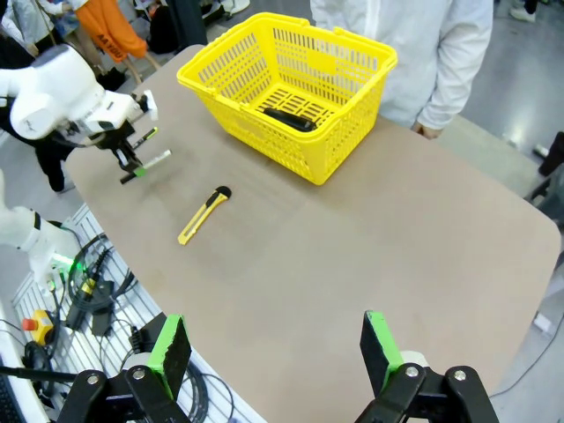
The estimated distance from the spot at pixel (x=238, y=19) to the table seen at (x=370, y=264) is 292.7 cm.
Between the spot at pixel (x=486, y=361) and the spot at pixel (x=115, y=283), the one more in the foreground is the spot at pixel (x=486, y=361).
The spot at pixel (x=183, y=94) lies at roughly 82.5 cm from the camera.
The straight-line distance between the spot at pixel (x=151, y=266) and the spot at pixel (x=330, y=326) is 36.5 cm.
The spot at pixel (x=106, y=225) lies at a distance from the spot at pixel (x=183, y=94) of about 41.6 cm.
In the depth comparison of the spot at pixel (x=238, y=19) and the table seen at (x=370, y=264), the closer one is the table seen at (x=370, y=264).
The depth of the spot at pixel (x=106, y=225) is 67.5 cm.
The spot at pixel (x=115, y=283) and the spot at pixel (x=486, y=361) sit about 85.7 cm from each other.
